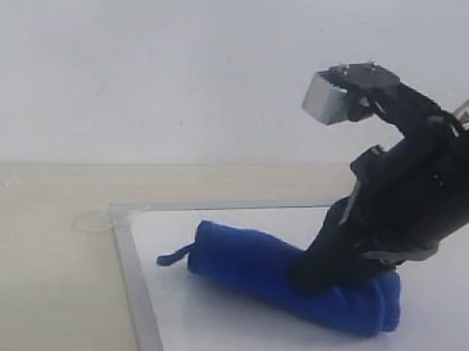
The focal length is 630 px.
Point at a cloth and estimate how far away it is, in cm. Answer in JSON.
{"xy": [285, 276], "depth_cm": 44.3}
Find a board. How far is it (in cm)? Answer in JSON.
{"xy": [464, 349], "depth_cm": 43.7}
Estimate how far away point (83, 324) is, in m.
0.443
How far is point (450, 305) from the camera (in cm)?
48.4
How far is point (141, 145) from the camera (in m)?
0.687
